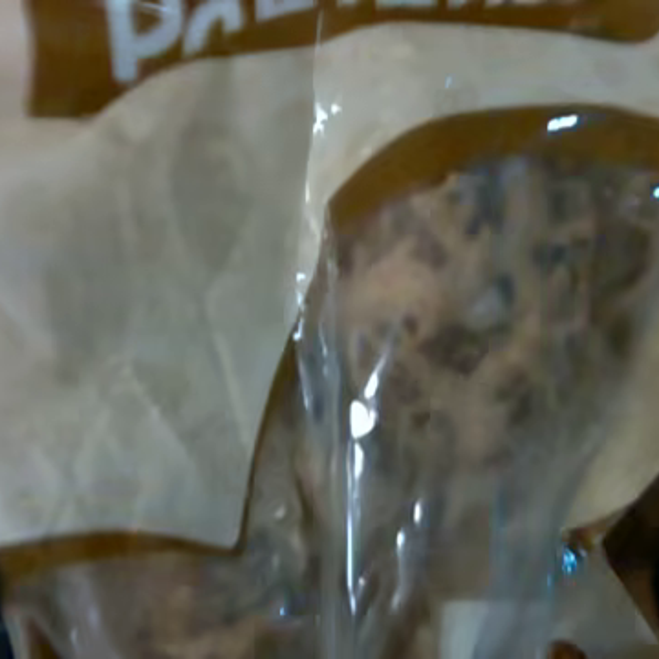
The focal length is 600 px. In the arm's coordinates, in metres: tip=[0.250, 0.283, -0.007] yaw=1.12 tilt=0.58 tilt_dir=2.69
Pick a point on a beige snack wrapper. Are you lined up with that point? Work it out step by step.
Beige snack wrapper: pixel (61, 231)
Spot straight below the gripper: (367, 531)
Gap right in the picture ≈ -0.055 m
Gap up in the picture ≈ 0.051 m
Picture right, in the arm's axes = (cos(yaw), sin(yaw)) = (cos(1.12), sin(1.12)) = (0.436, 0.900)
Picture up, in the arm's axes = (-sin(yaw), cos(yaw)) = (-0.900, 0.436)
Move = gap right × picture right + gap up × picture up = -0.055 × (0.436, 0.900) + 0.051 × (-0.900, 0.436) = (-0.070, -0.027) m
New position = tip + move = (0.250, 0.283) + (-0.070, -0.027) = (0.180, 0.256) m
Length of the move = √((-0.070)² + (-0.027)²) = 0.075 m
Lined up (within 0.02 m)? 0.075 ≥ 0.02, so no
